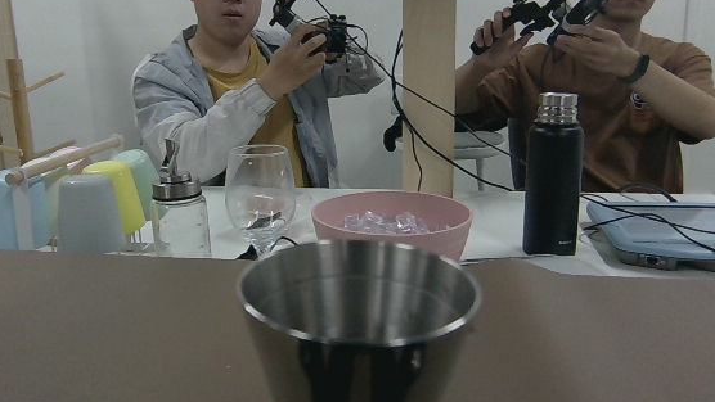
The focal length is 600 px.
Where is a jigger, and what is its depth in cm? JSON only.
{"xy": [359, 323], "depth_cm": 22.2}
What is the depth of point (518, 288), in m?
0.480
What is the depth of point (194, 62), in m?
1.328
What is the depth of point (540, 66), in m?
1.519
